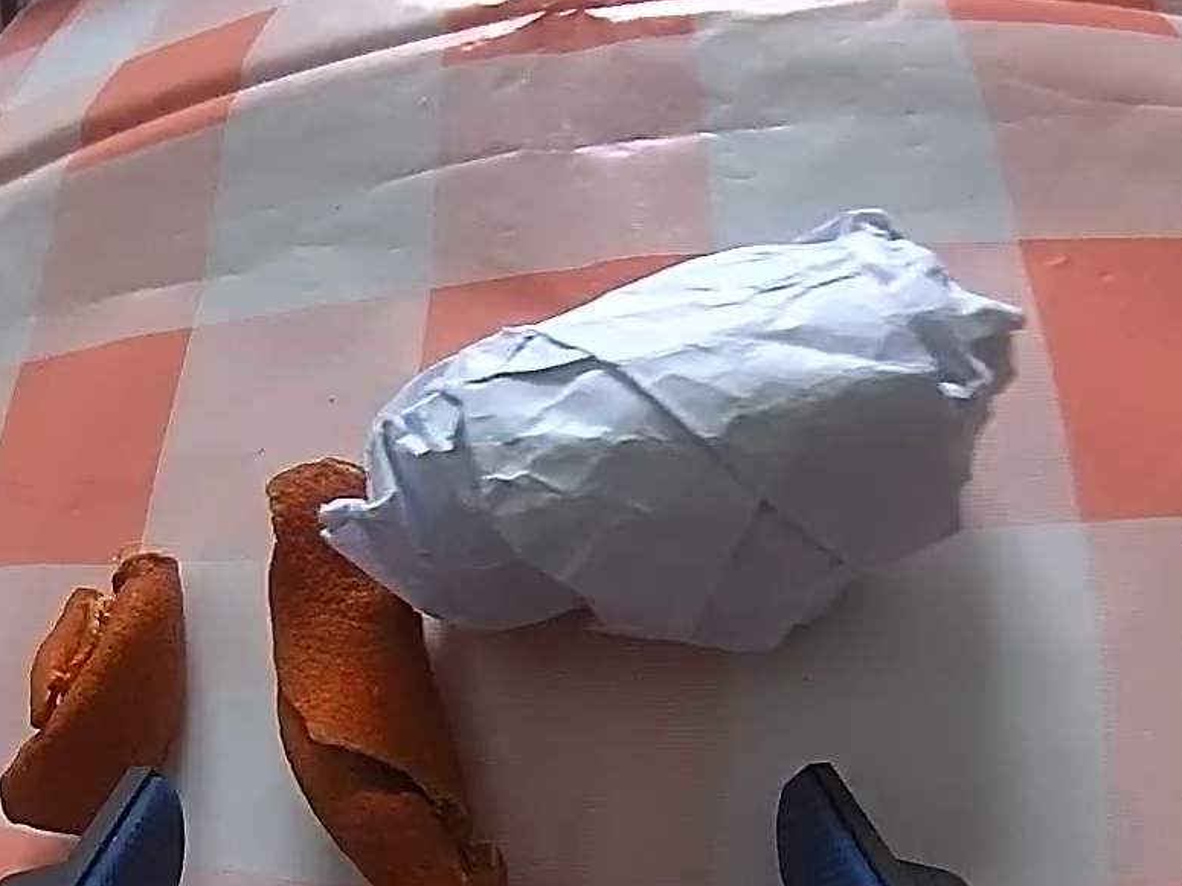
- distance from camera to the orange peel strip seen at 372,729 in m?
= 0.126
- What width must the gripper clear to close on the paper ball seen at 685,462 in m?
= 0.050
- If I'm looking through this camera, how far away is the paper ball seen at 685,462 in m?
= 0.100
